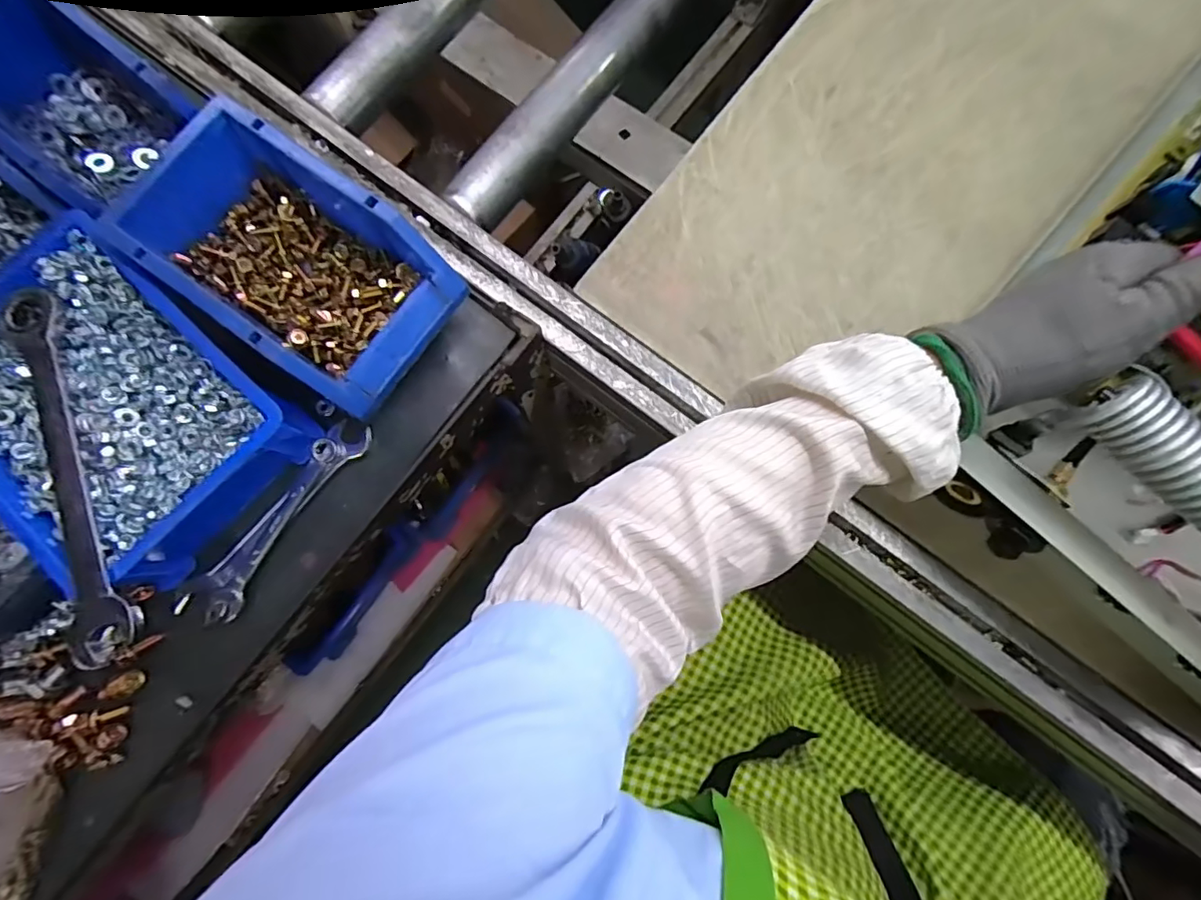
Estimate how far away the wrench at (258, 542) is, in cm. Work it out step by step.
Edge pixels: (367, 425), (200, 615)
Actual span across the line of sight ≈ 16.5 cm
Span in pixels = √((367 - 200)² + (615 - 425)²) = 253 px
Focal length ≈ 560 px
Depth = focal length · actual span / span in pixels = 560 · 16.5 / 253 = 36.5 cm
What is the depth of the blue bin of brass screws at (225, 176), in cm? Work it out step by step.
Edge pixels: (159, 159), (423, 350)
Actual span across the line of sight ≈ 21.2 cm
Span in pixels = √((423 - 159)² + (350 - 159)²) = 326 px
Depth = focal length · actual span / span in pixels = 560 · 21.2 / 326 = 36.4 cm
